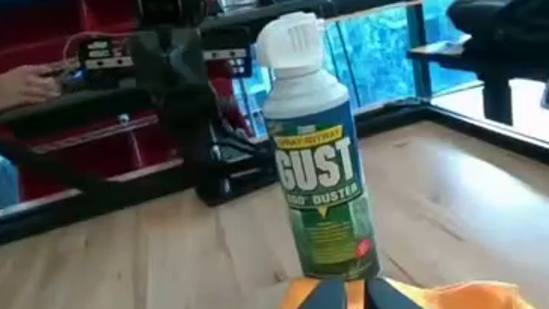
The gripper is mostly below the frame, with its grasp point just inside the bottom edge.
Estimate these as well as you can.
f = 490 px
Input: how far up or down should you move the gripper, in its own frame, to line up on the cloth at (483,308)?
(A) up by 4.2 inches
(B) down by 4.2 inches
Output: (B)
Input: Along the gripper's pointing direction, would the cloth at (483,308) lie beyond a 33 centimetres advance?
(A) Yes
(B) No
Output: (B)
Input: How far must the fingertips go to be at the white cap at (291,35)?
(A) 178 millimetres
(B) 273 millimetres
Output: (B)
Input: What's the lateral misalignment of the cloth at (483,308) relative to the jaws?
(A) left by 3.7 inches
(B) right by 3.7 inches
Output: (B)
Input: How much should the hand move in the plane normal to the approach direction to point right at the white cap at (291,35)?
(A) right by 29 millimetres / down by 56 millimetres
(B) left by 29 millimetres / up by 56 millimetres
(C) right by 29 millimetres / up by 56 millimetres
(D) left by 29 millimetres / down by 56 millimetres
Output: (B)
